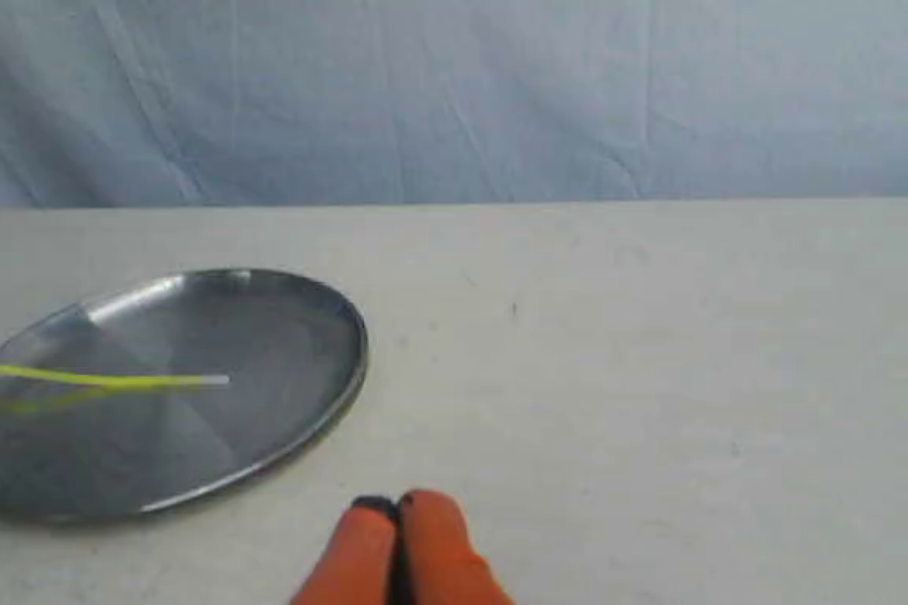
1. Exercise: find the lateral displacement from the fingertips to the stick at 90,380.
I need to move sideways to line up with the stick at 90,380, and the move is 199 mm to the left.
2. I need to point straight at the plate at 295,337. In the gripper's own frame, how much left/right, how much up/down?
In the gripper's own frame, pointing the fingers straight at the plate at 295,337 calls for a shift of 67 mm to the left and 107 mm down.
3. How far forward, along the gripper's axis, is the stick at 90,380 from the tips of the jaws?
To be level with the stick at 90,380, the gripper must still advance 372 mm.
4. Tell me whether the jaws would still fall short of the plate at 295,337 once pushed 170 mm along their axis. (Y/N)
Y
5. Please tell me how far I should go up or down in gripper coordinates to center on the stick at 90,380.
The up/down offset of the stick at 90,380 from the tool axis, in the end effector's frame, is 128 mm down.
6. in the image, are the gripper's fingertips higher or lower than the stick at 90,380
In the image, the gripper's fingertips appear lower than the stick at 90,380.
